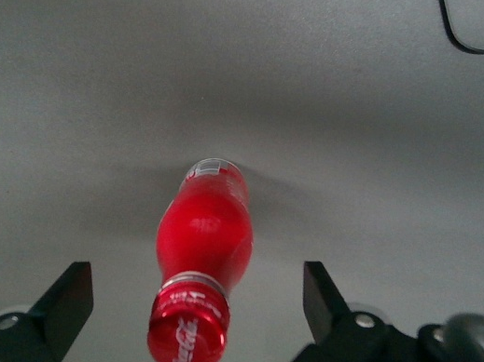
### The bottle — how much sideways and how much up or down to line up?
The offset is 5 mm right and 12 mm up.

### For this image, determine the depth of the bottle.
Depth: 154 mm.

